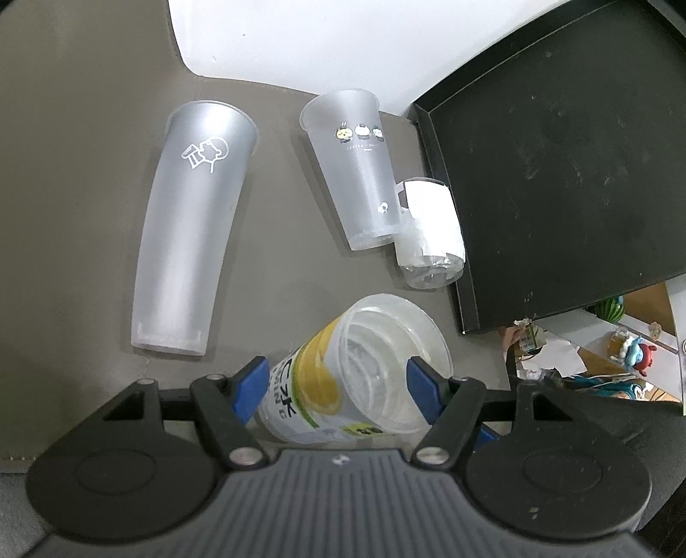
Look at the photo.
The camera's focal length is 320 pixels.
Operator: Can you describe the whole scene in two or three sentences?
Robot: Several clear or frosted plastic cups lie on a grey-brown surface, with a black gripper with blue pads at the bottom of the view. A black, flat-sided object stands to the right, and a white surface is visible at the top. Some small colourful items and papers can be seen in the background on the right.
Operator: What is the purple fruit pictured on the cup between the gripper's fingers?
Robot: The fruit pictured on that cup is yellow, not purple.
Operator: Please tell me the depth of the black tray seen at (558, 172) as seen from the camera. Reply in plain English.
Robot: Seen from the camera, the black tray seen at (558, 172) lies at a depth of 280mm.
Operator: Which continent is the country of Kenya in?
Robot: Kenya is in Africa.
Operator: Please compare the point at (343, 260) and the point at (234, 271) and say which is nearer to the camera. Reply in plain English.
Robot: Of the point at (343, 260) and the point at (234, 271), the lower depth value goes to the point at (234, 271).
Operator: Is the separation between the white label seen at (431, 234) and the camera under 560mm?
Robot: Yes.
Operator: how far away is the white line drawing seen at (212, 150) from the camera in this shot
Reply in plain English.
Robot: Seen from the camera, the white line drawing seen at (212, 150) lies at a depth of 206mm.
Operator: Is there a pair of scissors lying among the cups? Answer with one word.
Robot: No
